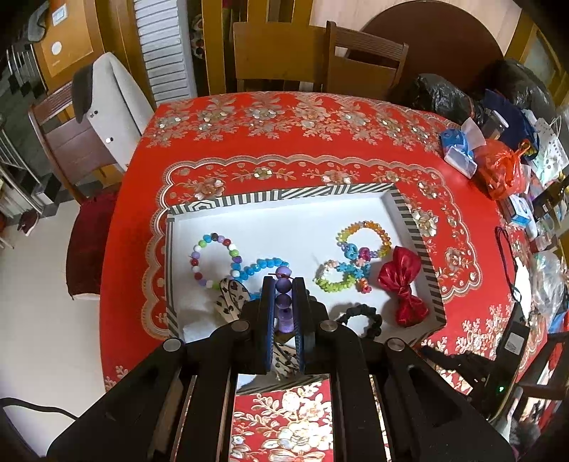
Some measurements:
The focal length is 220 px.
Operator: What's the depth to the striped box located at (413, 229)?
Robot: 27 cm
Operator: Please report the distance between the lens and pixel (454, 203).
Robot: 36 cm
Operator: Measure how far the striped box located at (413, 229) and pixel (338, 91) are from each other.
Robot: 75 cm
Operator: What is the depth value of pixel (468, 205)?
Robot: 36 cm
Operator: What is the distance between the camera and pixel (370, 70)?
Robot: 68 cm
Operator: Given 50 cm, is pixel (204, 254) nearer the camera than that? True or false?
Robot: true
